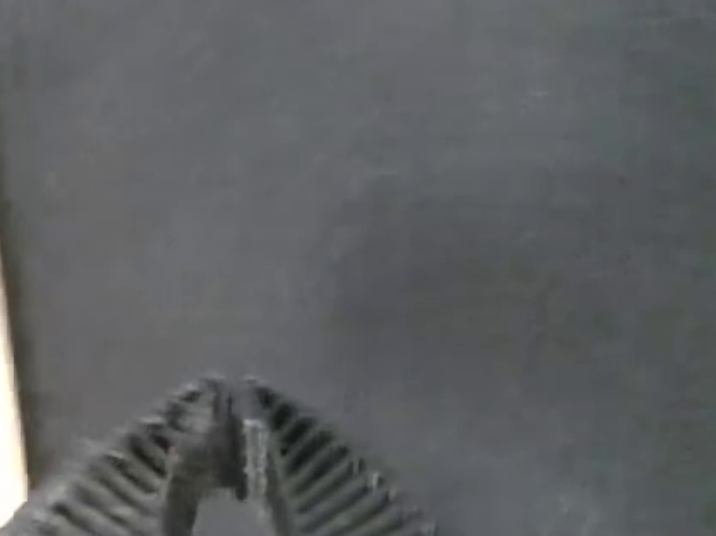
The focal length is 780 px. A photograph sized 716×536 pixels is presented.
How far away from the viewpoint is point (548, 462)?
0.519 ft

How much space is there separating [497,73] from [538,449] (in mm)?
74

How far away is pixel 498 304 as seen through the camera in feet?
0.511

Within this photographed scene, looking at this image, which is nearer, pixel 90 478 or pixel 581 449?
pixel 90 478

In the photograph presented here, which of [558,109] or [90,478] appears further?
[558,109]

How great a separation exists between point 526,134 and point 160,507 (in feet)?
0.326

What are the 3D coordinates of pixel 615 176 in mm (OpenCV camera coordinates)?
(49, -17, 157)

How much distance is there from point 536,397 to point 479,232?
3.4 centimetres

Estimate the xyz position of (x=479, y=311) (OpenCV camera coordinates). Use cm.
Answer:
(2.4, 0.9, 15.5)

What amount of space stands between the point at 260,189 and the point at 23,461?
71mm

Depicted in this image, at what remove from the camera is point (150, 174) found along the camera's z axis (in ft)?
0.486

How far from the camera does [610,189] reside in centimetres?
15.7

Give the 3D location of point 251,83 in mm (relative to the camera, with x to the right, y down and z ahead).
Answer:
(-20, -35, 149)

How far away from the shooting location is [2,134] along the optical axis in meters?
0.145

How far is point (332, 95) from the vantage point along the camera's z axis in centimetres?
15.1

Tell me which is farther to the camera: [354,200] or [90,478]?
[354,200]

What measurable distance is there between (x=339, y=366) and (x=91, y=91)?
0.071 meters

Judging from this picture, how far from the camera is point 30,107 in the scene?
145mm

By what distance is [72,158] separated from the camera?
0.480 ft

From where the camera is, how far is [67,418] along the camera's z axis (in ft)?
0.486

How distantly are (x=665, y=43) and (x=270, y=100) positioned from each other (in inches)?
2.97
